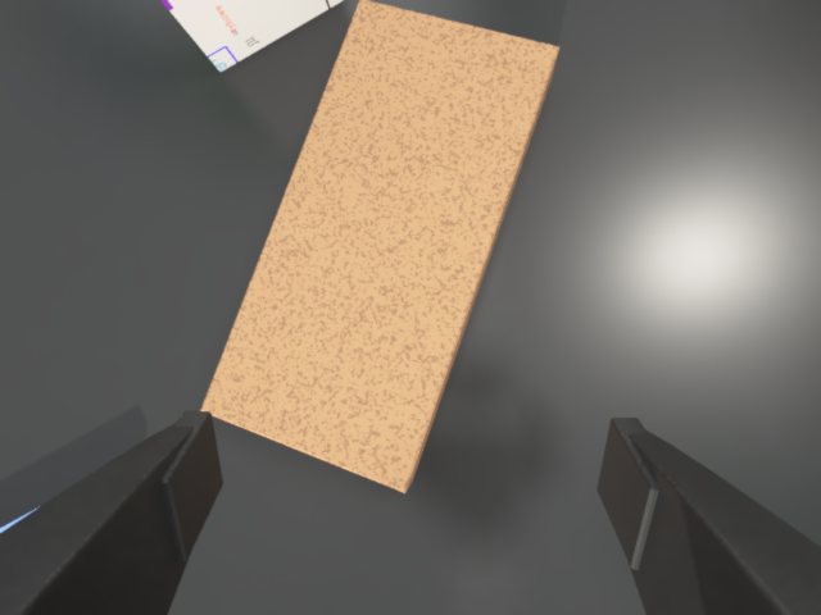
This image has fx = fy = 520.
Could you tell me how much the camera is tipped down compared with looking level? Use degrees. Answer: 79
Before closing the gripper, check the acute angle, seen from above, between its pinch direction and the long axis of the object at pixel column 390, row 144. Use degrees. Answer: 71
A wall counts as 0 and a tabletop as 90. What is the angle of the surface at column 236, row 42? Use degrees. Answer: 0
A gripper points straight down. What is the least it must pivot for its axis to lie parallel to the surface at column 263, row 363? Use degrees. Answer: 90
